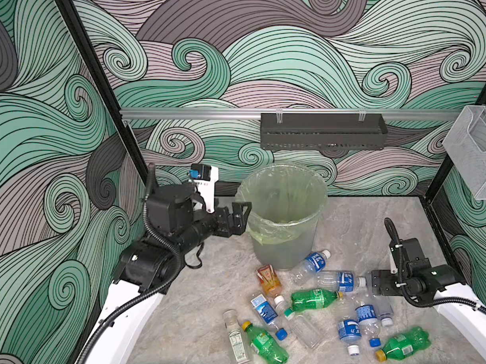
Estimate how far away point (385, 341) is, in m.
0.83
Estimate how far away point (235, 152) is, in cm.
111.4
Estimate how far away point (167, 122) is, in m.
1.02
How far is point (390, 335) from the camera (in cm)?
86.1
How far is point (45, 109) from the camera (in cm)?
69.1
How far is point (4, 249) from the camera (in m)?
0.59
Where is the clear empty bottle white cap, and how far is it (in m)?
(304, 333), 0.865 m
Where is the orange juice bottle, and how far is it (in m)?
(265, 274), 0.934 m
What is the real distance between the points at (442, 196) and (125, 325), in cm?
120.3
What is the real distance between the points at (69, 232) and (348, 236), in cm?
89.7
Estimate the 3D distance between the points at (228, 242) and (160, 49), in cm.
64.1
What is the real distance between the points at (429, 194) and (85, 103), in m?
1.29
